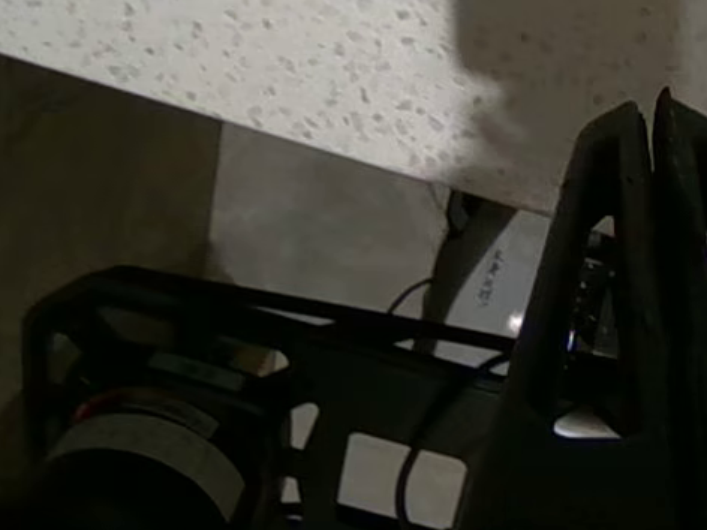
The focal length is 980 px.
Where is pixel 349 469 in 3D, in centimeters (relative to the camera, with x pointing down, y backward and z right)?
(9.4, -47.3, 0.1)

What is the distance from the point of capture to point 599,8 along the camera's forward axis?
0.814ft

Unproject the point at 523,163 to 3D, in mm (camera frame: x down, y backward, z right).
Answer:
(-29, -281, 49)

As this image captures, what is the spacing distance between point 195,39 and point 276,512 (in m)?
0.270

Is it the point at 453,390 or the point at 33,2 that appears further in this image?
the point at 453,390

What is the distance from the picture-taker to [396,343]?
0.444 metres

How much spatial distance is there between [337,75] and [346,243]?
111.1 cm

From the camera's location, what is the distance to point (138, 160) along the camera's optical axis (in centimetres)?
111.6

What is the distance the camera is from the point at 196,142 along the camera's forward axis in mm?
1267

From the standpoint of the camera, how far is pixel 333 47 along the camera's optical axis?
27.9 centimetres

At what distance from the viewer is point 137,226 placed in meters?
1.179

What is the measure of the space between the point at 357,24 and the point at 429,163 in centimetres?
4.6

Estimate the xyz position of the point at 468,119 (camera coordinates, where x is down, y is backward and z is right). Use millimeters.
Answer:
(-42, -278, 33)

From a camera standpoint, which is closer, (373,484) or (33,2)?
(33,2)

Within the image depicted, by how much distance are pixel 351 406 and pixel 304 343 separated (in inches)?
1.43

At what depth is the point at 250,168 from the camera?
137.1 centimetres

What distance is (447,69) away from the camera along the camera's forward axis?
272mm

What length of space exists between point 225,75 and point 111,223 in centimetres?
84.3

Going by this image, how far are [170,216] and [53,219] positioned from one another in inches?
11.82

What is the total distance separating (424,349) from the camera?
44.7cm
